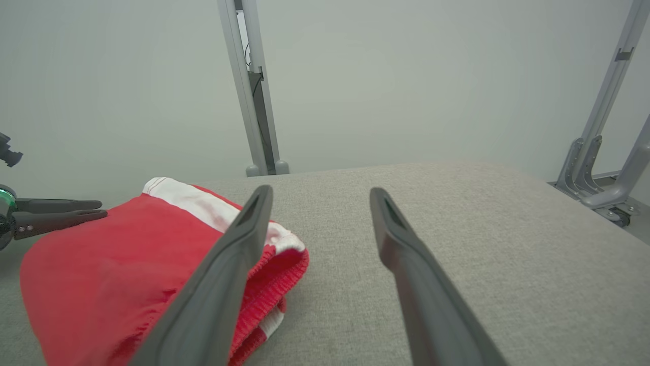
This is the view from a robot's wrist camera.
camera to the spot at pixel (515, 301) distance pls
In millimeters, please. About 182 mm.
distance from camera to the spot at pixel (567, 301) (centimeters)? The spot at pixel (567, 301) sits about 17.9 cm away.
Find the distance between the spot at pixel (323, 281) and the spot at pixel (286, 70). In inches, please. Just about 21.8 in.
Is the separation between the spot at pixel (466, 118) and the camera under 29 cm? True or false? false
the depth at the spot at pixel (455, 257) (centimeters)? I'd estimate 22.1 cm.
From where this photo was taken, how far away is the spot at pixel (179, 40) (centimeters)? 55.8 cm.
